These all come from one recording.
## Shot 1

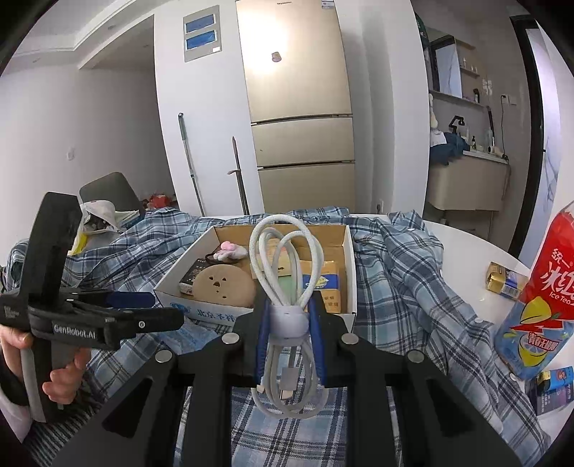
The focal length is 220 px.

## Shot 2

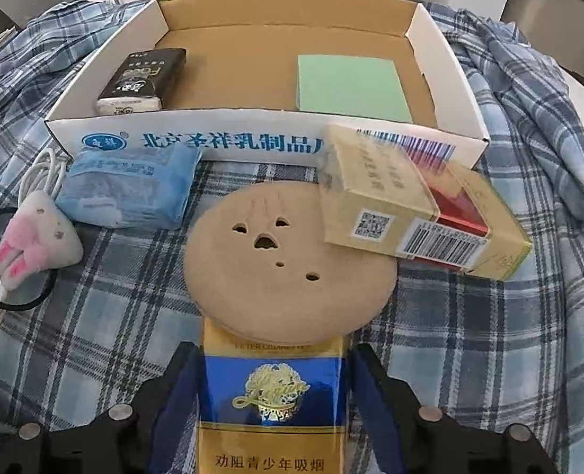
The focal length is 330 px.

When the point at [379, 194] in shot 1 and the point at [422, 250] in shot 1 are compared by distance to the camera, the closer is the point at [422, 250] in shot 1.
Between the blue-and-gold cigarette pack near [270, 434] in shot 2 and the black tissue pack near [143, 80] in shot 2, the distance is twenty-one centimetres.
